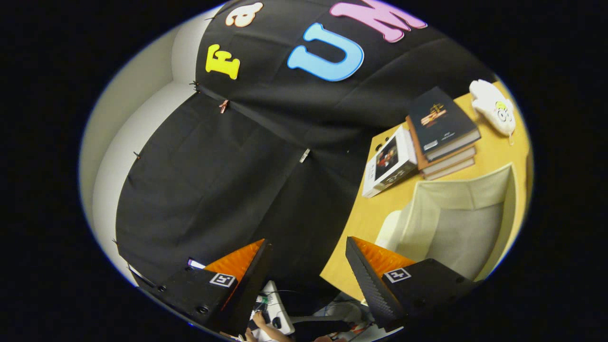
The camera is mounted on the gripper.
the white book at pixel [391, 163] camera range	42.7 cm
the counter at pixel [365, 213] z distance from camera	57.7 cm
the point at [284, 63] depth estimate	56.8 cm
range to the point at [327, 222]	94.8 cm
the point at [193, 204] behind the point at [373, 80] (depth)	19.3 cm
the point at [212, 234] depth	68.5 cm
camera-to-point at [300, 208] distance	92.0 cm
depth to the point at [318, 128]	90.0 cm
